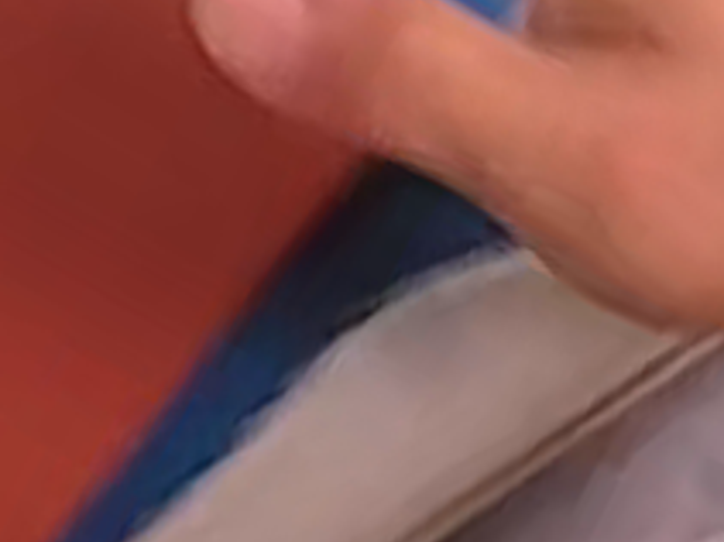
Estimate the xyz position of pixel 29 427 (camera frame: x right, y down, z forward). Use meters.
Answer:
(-0.061, 0.028, 0.411)

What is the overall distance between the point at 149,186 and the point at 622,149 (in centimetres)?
13.4

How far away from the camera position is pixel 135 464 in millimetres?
411

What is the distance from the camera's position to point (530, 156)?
29.5 cm

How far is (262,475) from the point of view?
417mm

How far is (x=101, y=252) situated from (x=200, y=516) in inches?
2.05

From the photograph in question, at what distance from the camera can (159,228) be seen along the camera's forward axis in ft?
1.340

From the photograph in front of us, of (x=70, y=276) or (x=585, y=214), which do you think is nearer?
(x=585, y=214)

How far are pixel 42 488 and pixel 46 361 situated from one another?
0.023 meters

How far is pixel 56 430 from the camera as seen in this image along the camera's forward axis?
410 mm

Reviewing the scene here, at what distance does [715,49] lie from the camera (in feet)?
0.982

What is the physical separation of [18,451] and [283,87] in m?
0.136

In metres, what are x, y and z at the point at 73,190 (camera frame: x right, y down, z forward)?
(-0.053, -0.015, 0.411)

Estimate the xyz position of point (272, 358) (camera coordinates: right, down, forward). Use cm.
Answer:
(-1.6, 1.6, 41.1)

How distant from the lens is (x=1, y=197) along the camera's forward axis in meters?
0.413

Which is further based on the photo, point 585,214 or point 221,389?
point 221,389

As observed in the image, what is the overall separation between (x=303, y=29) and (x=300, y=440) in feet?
0.445

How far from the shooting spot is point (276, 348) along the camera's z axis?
41.1cm

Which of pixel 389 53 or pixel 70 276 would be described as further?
pixel 70 276

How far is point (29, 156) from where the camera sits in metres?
0.412
